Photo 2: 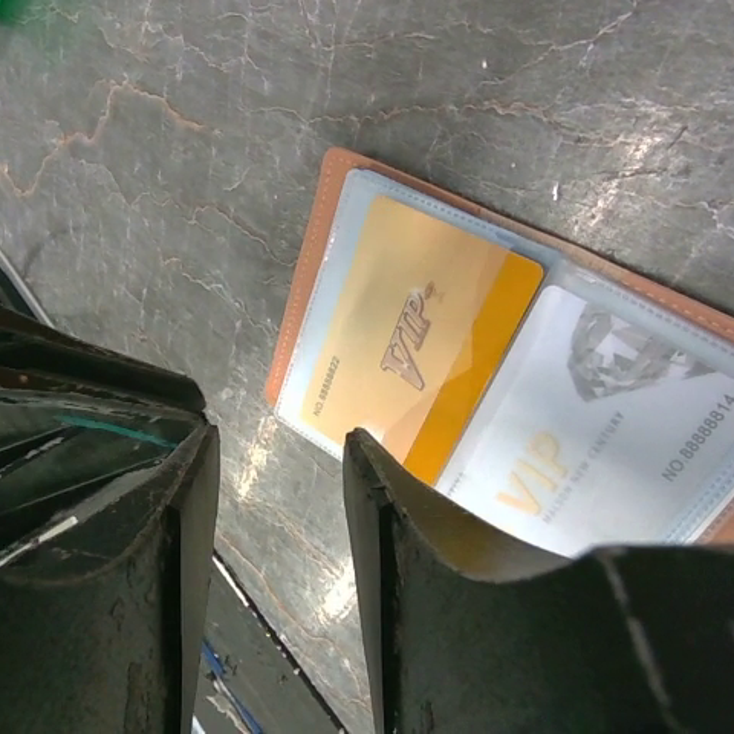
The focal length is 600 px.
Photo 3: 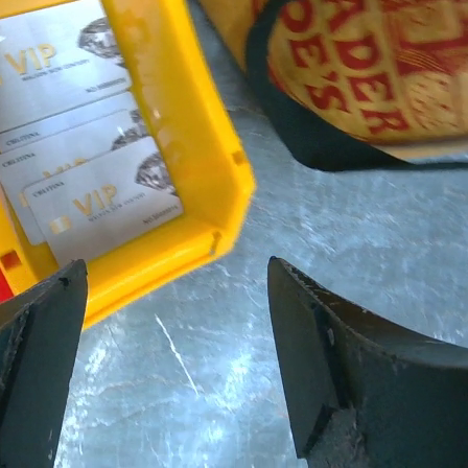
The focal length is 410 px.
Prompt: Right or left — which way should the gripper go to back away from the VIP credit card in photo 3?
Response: right

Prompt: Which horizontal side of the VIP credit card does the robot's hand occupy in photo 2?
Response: left

